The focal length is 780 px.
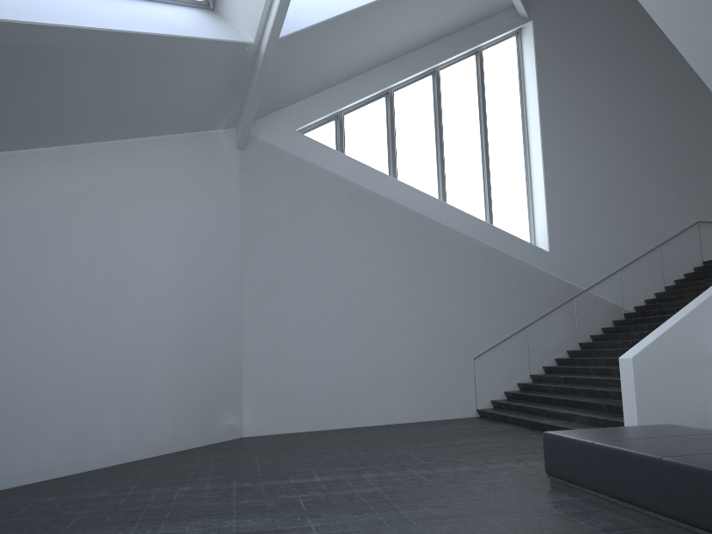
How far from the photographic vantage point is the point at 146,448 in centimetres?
1224

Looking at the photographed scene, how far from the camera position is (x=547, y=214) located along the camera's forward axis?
60.9ft

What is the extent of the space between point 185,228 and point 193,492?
5.82 m

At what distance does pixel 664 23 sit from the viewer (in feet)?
39.1

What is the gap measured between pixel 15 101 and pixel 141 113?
2.66 metres

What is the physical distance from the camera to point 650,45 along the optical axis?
20.8m

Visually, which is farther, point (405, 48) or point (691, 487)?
point (405, 48)

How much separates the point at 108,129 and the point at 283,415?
641 centimetres

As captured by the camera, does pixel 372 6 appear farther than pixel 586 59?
No

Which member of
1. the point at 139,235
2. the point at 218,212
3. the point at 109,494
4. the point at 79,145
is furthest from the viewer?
the point at 218,212

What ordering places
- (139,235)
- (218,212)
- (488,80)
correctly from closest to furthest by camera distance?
(139,235) → (218,212) → (488,80)

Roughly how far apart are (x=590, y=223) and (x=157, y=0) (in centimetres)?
1169

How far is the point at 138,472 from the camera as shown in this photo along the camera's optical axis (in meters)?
10.7

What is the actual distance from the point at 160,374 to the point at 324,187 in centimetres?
543

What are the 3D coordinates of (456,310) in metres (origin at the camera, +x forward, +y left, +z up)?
(17.16, -2.23, -0.96)

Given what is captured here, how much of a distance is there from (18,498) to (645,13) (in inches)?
759

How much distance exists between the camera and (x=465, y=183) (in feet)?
60.4

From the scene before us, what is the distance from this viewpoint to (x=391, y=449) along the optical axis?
39.1ft

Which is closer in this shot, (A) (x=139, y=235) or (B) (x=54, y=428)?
(B) (x=54, y=428)

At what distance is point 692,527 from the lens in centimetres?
554

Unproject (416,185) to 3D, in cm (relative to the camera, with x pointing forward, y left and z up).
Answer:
(1781, -140, 189)

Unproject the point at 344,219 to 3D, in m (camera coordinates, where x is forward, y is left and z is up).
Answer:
(16.26, 0.24, 1.00)

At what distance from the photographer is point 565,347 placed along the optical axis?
721 inches
